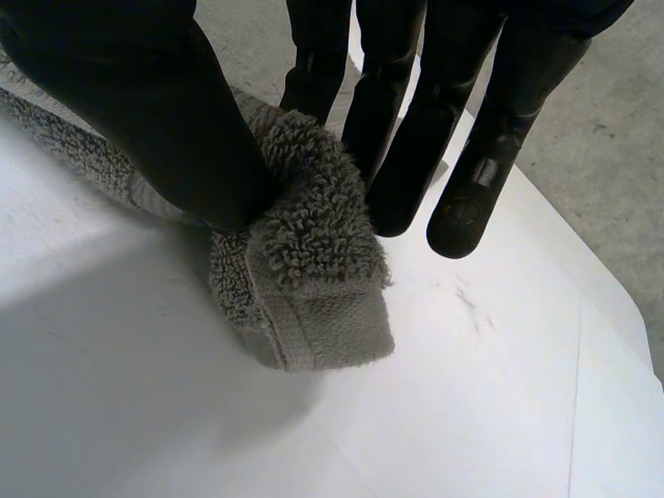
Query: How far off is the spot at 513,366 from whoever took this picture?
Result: 0.272 m
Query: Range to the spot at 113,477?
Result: 0.118 m
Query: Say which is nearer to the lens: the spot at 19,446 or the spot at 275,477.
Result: the spot at 19,446
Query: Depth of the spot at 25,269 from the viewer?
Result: 0.133 m
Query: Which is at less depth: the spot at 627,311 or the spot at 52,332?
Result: the spot at 52,332
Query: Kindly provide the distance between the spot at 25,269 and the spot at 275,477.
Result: 0.111 m
